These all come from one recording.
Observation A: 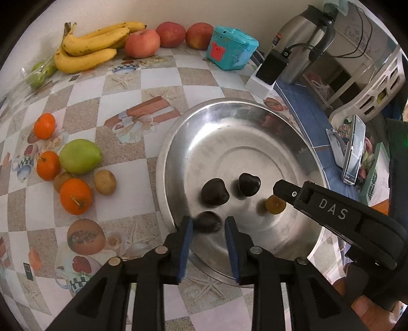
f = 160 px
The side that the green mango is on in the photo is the left.
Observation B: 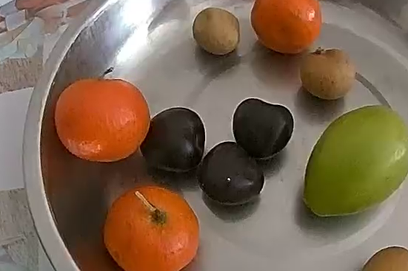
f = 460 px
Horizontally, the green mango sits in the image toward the right.
